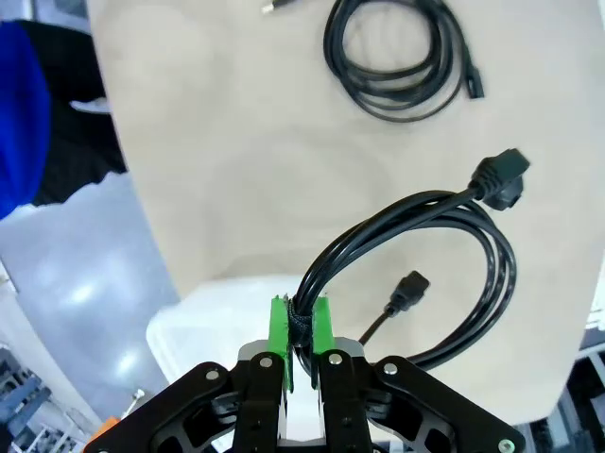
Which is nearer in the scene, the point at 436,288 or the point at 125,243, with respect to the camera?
the point at 436,288

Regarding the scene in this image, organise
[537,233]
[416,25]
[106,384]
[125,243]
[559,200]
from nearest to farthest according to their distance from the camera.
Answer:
[416,25], [559,200], [537,233], [125,243], [106,384]

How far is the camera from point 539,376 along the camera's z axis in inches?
16.57

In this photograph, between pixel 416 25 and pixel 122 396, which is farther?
pixel 122 396

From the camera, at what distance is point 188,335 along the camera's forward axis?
16.47 inches

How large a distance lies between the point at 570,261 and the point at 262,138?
40.5 cm

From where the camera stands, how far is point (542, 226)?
0.33 meters

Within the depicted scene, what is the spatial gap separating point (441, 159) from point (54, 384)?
4.21 meters

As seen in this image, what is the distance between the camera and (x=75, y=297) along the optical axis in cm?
198.1

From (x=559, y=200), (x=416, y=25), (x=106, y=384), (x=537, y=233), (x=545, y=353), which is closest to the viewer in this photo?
(x=416, y=25)

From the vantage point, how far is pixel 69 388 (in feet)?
8.98

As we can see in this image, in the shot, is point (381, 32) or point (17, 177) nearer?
point (381, 32)

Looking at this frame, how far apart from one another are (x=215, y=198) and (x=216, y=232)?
4.5 centimetres

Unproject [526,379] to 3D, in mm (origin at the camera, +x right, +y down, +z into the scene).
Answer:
(360, 236, 429)

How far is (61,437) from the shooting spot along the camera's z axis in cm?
344.0

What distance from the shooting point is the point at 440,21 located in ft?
0.84

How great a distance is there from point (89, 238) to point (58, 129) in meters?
1.44

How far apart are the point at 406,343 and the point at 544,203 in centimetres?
25.5

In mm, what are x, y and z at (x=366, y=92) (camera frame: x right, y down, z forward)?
(62, -134, 305)

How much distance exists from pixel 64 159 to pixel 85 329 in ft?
7.09

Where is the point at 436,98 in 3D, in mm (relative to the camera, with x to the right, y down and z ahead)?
(132, -131, 299)

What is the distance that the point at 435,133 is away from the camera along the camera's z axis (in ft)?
1.03

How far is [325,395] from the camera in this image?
0.09 metres
